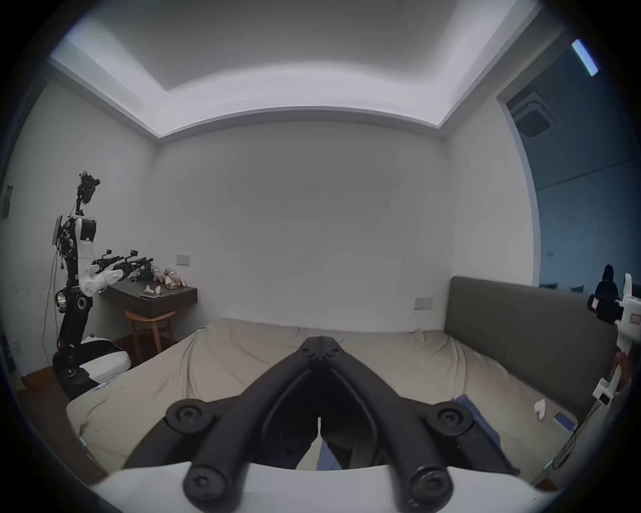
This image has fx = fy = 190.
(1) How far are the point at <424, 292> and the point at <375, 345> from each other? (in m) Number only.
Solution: 0.62
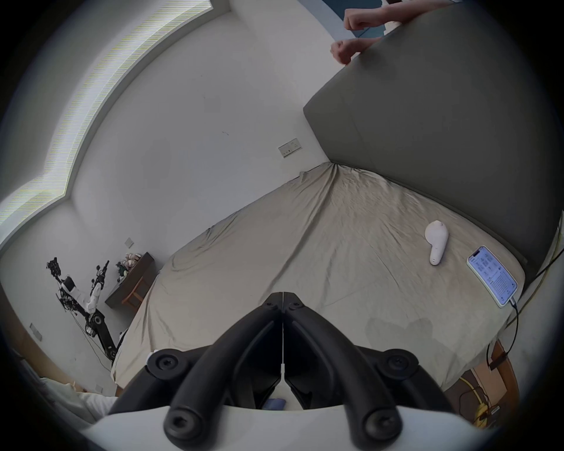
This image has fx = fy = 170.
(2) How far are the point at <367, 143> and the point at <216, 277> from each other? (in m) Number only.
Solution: 0.91
